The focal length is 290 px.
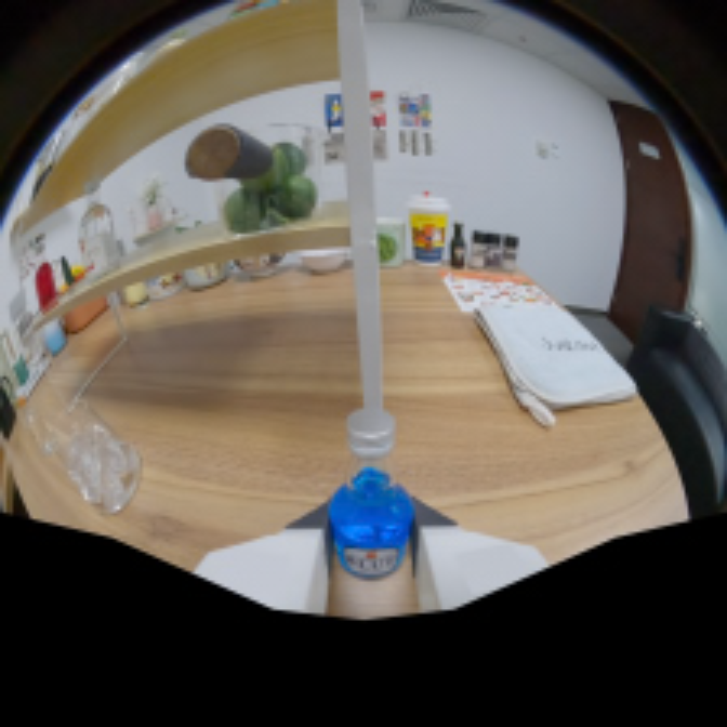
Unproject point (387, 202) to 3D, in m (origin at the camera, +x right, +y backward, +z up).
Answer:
(0.159, -1.652, 1.076)

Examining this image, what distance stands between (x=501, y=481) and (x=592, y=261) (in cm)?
261.6

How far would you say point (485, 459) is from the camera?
0.195 m

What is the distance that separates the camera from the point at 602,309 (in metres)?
1.949

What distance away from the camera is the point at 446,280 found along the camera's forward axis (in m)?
0.492

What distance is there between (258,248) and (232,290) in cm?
47.0

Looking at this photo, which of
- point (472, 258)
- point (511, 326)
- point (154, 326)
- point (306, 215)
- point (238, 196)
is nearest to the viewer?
point (238, 196)

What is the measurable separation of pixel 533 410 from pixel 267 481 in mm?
228

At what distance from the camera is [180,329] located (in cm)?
40.3

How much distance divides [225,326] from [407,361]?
279 millimetres

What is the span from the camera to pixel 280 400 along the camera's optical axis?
0.259 metres

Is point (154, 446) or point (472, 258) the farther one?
point (472, 258)

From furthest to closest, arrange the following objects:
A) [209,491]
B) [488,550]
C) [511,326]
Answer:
[511,326], [209,491], [488,550]

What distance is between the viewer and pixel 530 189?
1462mm

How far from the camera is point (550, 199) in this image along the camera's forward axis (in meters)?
1.475

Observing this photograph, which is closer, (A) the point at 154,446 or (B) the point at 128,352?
(A) the point at 154,446

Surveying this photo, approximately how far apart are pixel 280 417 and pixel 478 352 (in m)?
0.224

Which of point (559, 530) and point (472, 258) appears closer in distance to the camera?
point (559, 530)

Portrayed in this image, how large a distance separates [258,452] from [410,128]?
1983 millimetres

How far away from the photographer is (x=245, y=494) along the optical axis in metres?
0.178

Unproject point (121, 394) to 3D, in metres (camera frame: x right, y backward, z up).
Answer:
(-0.323, -0.271, -0.039)

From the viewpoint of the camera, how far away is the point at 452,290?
17.83 inches

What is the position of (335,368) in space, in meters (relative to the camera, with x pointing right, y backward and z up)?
(-0.029, -0.296, -0.003)
